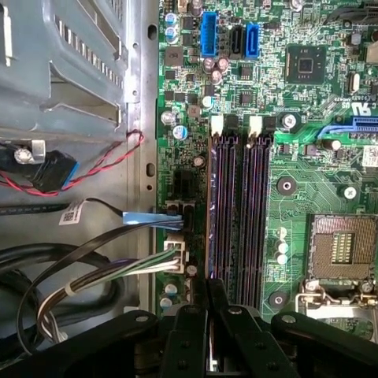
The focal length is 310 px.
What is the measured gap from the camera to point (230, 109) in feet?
0.611

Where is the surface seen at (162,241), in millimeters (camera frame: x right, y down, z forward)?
(-17, 33, 197)

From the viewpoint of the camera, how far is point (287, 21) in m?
0.180

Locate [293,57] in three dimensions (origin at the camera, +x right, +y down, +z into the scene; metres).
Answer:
(0.061, -0.077, 0.182)

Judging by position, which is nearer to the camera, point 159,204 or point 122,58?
point 122,58

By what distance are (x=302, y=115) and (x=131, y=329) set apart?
152mm

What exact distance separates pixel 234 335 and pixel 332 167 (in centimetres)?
13.4

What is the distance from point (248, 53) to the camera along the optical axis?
17.8 centimetres

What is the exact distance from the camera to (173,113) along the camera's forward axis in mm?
187

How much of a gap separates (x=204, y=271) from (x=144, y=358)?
0.298 ft

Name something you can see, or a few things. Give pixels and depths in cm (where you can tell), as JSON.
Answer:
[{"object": "loose cables", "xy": [94, 278]}, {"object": "ram", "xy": [210, 204], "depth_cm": 18.0}, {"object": "socket", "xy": [341, 249], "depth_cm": 19.7}]

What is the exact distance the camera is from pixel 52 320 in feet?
0.548

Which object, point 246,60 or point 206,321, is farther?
point 246,60

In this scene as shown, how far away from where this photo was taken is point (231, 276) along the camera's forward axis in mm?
195

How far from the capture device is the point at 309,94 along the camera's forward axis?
0.185m

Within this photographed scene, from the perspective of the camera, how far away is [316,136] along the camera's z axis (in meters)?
0.176

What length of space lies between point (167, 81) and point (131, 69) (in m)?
0.028

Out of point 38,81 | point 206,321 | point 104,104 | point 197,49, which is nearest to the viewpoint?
point 38,81
